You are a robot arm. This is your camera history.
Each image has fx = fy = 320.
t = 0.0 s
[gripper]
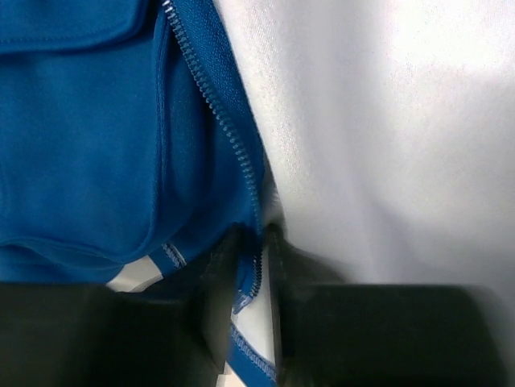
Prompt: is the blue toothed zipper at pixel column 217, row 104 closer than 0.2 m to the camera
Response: Yes

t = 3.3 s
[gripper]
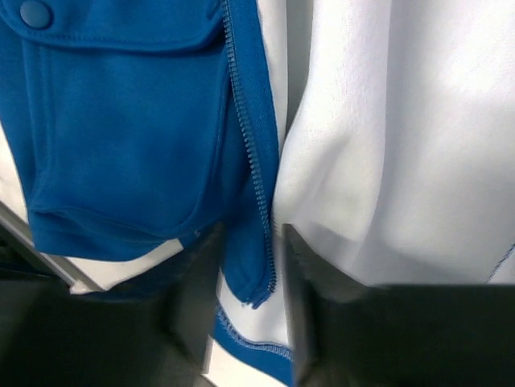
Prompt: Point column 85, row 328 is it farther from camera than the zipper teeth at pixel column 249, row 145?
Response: No

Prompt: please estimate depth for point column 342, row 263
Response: It's about 0.16 m away.

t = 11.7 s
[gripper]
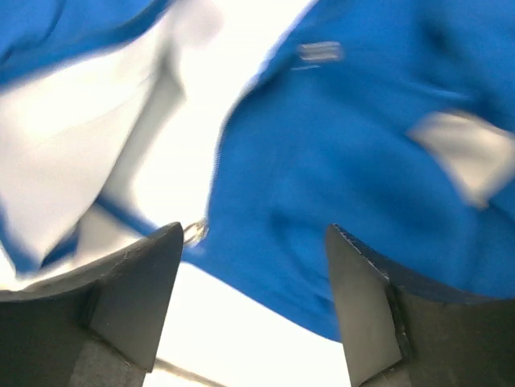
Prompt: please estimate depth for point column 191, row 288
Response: Its depth is about 0.32 m.

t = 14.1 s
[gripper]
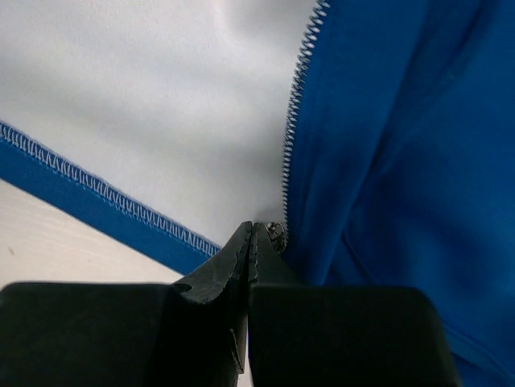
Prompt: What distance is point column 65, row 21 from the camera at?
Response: 0.13 m, roughly.

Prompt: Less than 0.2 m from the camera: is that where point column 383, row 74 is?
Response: Yes

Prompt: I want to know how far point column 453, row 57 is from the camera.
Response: 0.13 m, roughly.

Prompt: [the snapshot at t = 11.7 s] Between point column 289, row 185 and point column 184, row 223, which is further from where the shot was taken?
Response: The more distant is point column 184, row 223.

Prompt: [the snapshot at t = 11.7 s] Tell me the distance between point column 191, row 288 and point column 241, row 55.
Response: The distance is about 0.23 m.

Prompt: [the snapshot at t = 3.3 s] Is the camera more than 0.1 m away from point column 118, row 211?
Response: Yes

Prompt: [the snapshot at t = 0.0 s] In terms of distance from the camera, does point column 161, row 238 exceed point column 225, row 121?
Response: Yes

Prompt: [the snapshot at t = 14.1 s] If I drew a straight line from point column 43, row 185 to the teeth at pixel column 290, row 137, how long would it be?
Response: 0.11 m or so.

